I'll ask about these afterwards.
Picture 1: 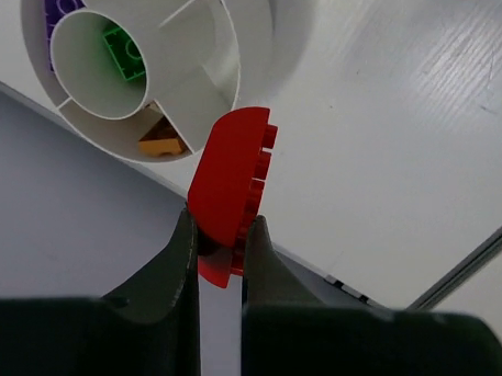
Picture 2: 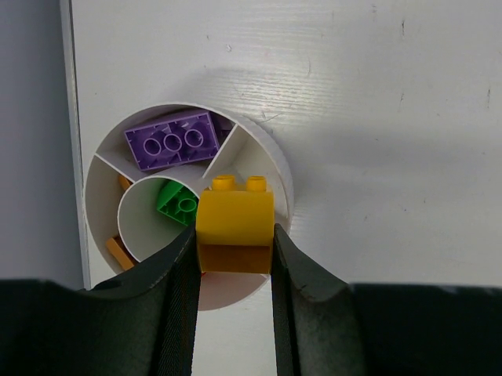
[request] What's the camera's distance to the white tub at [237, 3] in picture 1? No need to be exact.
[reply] Its depth is about 0.23 meters.
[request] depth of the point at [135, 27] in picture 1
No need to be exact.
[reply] 0.22 meters or so.
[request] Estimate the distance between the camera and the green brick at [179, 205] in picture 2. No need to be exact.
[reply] I'd estimate 0.22 meters.
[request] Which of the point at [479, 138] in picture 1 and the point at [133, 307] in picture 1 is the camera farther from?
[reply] It would be the point at [479, 138] in picture 1.
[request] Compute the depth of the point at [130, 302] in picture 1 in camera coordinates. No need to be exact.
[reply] Approximately 0.08 meters.
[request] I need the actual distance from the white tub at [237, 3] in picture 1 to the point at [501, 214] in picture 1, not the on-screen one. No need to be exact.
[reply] approx 0.26 meters
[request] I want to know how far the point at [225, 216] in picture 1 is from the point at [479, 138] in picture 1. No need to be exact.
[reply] Best guess: 0.24 meters.
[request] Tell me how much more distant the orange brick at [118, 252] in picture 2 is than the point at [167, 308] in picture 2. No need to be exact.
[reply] It's 0.15 meters farther away.
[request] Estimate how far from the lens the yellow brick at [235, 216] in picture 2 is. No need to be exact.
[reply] Close to 0.13 meters.
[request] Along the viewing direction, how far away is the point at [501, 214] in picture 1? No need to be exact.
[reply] 0.33 meters from the camera.
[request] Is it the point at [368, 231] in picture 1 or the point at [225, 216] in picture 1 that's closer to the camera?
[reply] The point at [225, 216] in picture 1 is closer.
